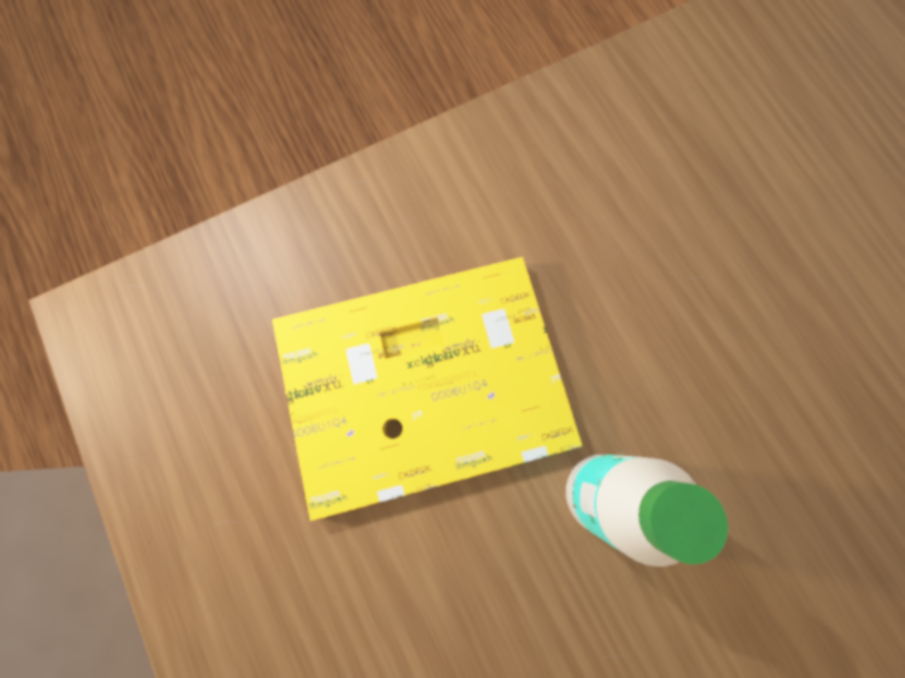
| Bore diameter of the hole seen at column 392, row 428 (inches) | 0.5 inches |
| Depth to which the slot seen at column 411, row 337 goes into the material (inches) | 0.2 inches |
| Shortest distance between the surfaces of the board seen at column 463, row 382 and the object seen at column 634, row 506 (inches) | 0.3 inches |
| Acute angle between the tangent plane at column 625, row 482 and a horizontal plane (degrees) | 64 degrees |
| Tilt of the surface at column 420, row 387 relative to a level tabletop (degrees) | 0 degrees |
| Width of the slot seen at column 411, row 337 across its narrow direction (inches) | 0.7 inches |
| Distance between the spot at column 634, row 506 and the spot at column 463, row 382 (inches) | 4.8 inches |
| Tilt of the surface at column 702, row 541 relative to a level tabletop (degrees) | 0 degrees |
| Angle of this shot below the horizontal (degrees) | 78 degrees |
